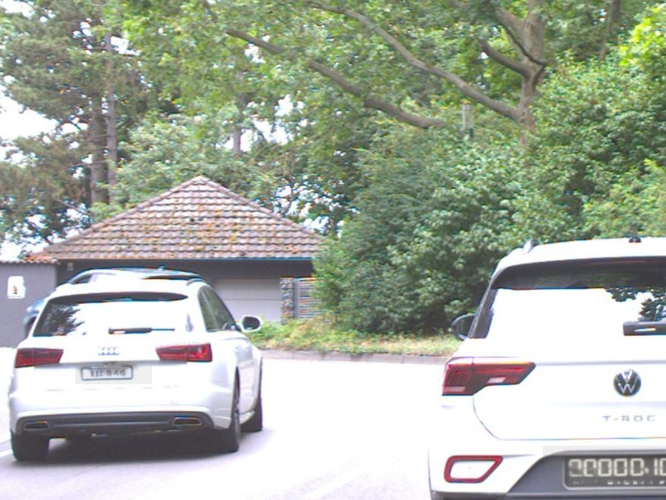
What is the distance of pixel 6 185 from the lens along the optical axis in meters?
73.3

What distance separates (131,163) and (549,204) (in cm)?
3487

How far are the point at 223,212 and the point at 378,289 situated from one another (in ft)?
56.0

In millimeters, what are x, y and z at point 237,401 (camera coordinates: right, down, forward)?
(-748, 1180, 20590)

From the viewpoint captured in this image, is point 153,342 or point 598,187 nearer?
point 153,342

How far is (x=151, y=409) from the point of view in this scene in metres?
20.2

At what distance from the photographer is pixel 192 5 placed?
47.6 metres

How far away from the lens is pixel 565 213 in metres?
39.6

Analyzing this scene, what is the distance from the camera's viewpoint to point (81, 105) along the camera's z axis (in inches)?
2804

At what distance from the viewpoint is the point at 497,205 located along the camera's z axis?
41169 mm

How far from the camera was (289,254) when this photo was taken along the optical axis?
5831 cm

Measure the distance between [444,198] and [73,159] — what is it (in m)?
28.6

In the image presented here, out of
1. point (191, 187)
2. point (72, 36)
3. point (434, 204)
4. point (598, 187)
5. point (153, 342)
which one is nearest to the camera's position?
point (153, 342)

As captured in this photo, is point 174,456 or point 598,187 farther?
point 598,187

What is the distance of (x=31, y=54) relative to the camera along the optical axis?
7332 centimetres

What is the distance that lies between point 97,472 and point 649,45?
70.7 ft

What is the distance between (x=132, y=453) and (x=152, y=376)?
2.04 meters

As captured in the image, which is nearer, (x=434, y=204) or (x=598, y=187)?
(x=598, y=187)

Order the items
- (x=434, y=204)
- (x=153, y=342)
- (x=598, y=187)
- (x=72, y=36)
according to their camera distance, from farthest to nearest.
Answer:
(x=72, y=36) → (x=434, y=204) → (x=598, y=187) → (x=153, y=342)

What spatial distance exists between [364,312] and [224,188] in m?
15.5

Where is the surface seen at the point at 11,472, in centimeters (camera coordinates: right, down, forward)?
(-251, 173, 2057)

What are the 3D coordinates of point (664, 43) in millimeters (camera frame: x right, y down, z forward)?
(4750, -2934, 37570)

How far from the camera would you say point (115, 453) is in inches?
873
